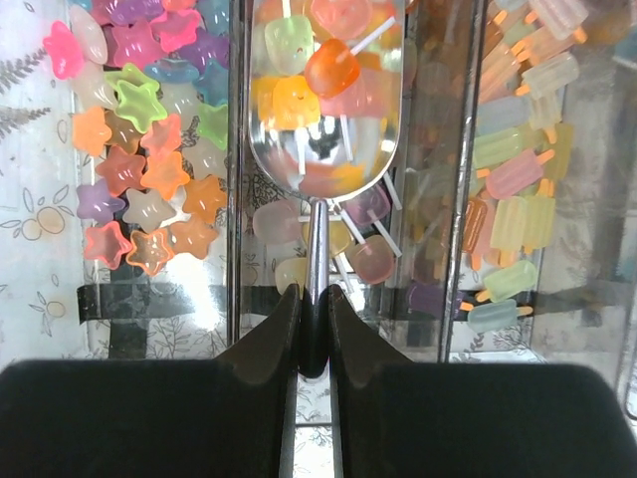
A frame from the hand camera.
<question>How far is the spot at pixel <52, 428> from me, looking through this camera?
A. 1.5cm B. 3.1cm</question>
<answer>B</answer>
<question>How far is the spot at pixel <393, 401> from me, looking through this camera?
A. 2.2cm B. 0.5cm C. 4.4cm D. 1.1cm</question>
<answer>C</answer>
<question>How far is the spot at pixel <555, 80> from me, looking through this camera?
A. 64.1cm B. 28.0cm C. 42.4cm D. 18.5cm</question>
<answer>D</answer>
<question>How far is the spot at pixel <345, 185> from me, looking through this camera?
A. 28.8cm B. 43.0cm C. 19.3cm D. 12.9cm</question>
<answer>D</answer>
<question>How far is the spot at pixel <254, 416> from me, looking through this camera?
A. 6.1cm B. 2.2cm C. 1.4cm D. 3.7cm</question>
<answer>A</answer>
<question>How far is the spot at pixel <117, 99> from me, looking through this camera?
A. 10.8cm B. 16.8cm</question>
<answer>B</answer>
